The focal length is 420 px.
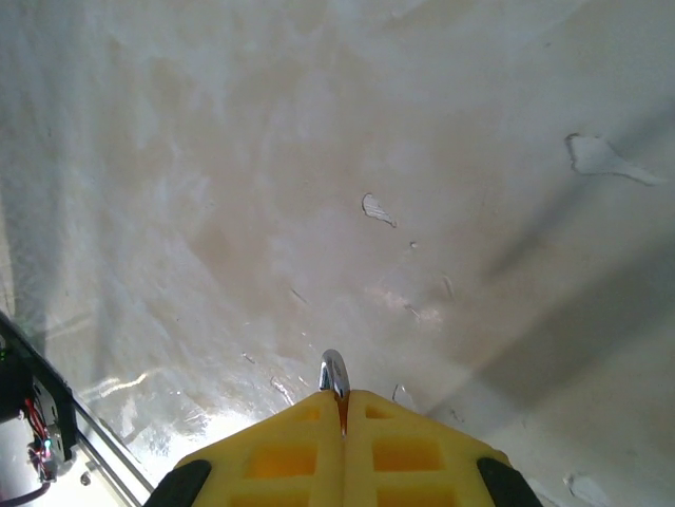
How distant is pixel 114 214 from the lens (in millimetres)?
211

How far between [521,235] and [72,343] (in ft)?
1.051

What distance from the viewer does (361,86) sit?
0.106 m

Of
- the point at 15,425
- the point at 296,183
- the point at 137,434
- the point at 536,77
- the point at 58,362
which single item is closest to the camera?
the point at 536,77

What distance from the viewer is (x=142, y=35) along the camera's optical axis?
0.163 m

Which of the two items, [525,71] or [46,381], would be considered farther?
[46,381]

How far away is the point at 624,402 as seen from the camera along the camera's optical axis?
0.083 metres

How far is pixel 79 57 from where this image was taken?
0.201m

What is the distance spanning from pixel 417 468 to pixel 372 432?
1.0 cm

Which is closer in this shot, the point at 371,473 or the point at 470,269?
the point at 371,473

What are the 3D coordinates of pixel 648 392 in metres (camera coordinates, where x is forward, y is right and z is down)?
(0.080, 0.060, 0.026)

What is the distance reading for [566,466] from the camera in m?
0.093

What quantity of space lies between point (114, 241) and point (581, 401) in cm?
21.8

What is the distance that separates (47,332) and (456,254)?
0.355 metres

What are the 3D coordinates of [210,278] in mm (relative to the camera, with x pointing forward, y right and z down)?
(167, -51, 8)

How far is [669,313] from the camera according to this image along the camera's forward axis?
75mm

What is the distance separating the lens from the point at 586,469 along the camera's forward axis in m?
0.090
